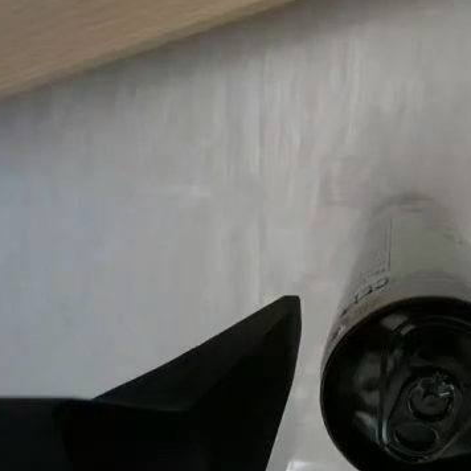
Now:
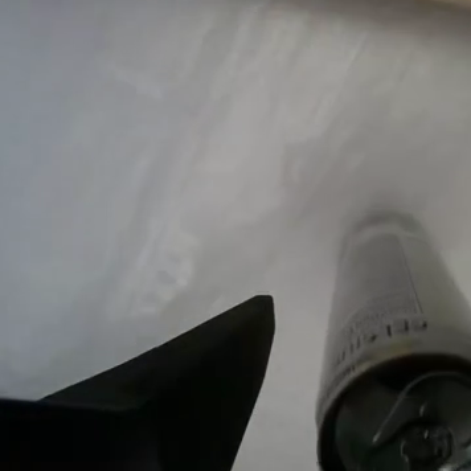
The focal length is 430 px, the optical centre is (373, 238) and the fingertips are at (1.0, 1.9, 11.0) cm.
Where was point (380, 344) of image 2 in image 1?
[350, 314]
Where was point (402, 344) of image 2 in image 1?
[366, 306]
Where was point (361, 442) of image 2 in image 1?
[364, 405]
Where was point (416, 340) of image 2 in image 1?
[377, 298]
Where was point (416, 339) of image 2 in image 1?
[378, 297]
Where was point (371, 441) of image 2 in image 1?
[373, 402]
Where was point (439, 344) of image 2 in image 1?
[400, 293]
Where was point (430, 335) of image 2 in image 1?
[391, 288]
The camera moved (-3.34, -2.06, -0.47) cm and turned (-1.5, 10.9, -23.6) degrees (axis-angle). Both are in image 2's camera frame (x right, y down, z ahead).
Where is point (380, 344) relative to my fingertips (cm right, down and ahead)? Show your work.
In image 1: (350, 314)
Lens distortion: small
Corrected for the turn = (350, 314) rotated by (1.5, -10.9, 23.6) degrees = (241, 272)
Disparity in x = 241 - 380 = -139 px
Pixels from centre = 241 - 373 = -132 px
Depth = (focal length × move right - pixels from centre × move ahead) / disparity = (430 × (-3.34) - (-132) × (-0.47)) / (-139) = (-1436.2 - 62.04) / (-139) = -1498.24 / (-139) = 10.8 cm
Right of the camera = (x - centre x) × depth / focal length = (380 - 373) × 10.8 / 430 = 0.2 cm
Down from the camera = (y - centre y) × depth / focal length = (344 - 238) × 10.8 / 430 = 2.7 cm
Offset = (right, down, depth) - fingertips = (0.2, 2.7, 10.8) - (1.0, 1.9, 11.0) = (-0.8, 0.8, -0.2) cm
Would closing now pinch that exact spot? yes
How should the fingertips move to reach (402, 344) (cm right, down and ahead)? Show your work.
In image 1: (366, 306)
Lens distortion: small
Corrected for the turn = (366, 306) rotated by (1.5, -10.9, 23.6) degrees = (260, 271)
Disparity in x = 260 - 402 = -142 px
Pixels from centre = 260 - 373 = -113 px
Depth = (focal length × move right - pixels from centre × move ahead) / disparity = (430 × (-3.34) - (-113) × (-0.47)) / (-142) = (-1436.2 - 53.11) / (-142) = -1489.31 / (-142) = 10.5 cm
Right of the camera = (x - centre x) × depth / focal length = (402 - 373) × 10.5 / 430 = 0.7 cm
Down from the camera = (y - centre y) × depth / focal length = (344 - 238) × 10.5 / 430 = 2.6 cm
Offset = (right, down, depth) - fingertips = (0.7, 2.6, 10.5) - (1.0, 1.9, 11.0) = (-0.3, 0.7, -0.5) cm
Would closing now pinch that exact spot? yes
